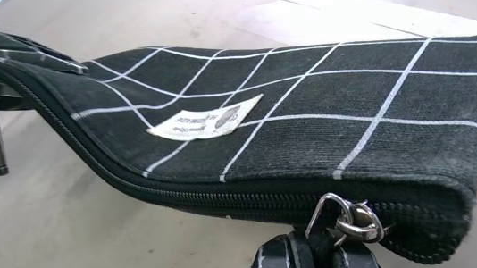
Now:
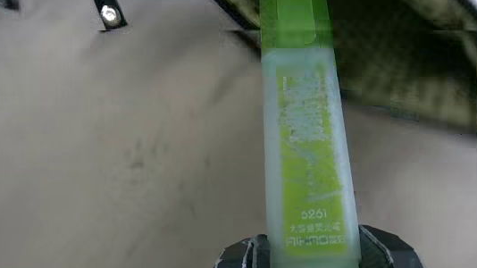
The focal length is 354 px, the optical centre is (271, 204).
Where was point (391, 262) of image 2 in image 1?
on the gripper
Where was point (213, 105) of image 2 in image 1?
hidden
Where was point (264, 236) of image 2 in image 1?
on the gripper
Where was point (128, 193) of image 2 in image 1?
out of view
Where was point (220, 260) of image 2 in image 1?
on the gripper
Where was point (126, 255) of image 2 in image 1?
out of view
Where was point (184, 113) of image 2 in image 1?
[244, 259]
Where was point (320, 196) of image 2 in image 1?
out of view
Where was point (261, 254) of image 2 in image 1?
on the gripper
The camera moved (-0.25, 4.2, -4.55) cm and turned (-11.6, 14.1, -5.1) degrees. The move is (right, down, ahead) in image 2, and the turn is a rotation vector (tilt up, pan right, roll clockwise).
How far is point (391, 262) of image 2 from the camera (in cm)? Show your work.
Same point in image 1: it moves with the camera, so can't triangulate
Depth by eye ≈ 7.1 cm
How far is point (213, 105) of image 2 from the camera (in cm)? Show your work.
Same point in image 1: hidden, so can't triangulate
Depth by eye ≈ 19.7 cm
